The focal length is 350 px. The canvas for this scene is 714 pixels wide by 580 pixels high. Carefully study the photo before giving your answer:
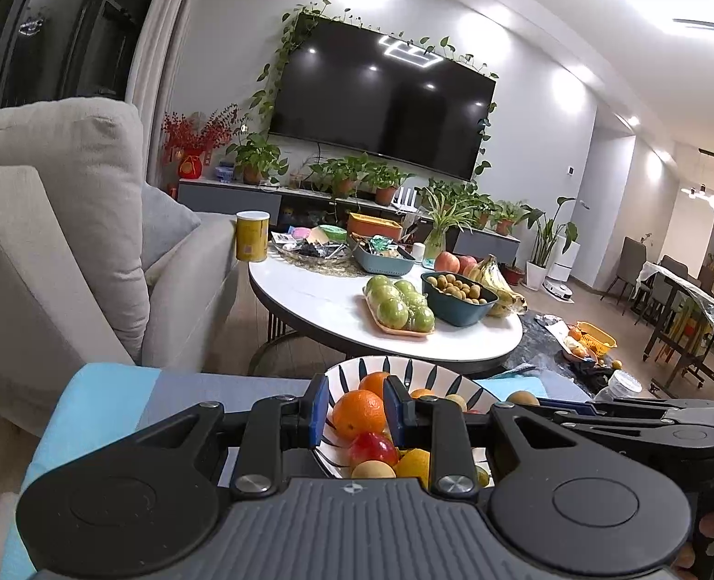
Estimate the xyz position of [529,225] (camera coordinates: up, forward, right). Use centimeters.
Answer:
(60.1, 284.6, 157.6)

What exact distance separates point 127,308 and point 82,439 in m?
0.288

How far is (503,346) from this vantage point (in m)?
0.739

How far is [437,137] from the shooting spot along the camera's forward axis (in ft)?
8.020

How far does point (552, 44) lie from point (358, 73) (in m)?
1.921

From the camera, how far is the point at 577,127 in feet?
9.156

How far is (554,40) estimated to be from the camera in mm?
2111

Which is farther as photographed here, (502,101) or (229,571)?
(502,101)

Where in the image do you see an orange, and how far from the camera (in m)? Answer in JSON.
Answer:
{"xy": [359, 414], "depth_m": 0.229}

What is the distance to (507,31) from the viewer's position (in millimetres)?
2191

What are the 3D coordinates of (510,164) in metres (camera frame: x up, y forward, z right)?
(1.128, 2.739, 1.370)

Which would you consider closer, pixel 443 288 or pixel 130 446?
pixel 130 446

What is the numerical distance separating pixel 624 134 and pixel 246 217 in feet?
15.712

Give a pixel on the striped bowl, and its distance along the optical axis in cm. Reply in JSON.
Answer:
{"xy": [427, 369], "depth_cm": 31.4}

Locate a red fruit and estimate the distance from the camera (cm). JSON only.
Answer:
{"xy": [372, 448], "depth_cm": 20.4}

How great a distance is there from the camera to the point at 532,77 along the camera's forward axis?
2.433 m

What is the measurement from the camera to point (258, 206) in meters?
2.128

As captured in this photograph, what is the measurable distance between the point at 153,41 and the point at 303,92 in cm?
108.9

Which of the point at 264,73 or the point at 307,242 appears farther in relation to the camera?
the point at 264,73

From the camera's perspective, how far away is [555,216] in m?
2.880
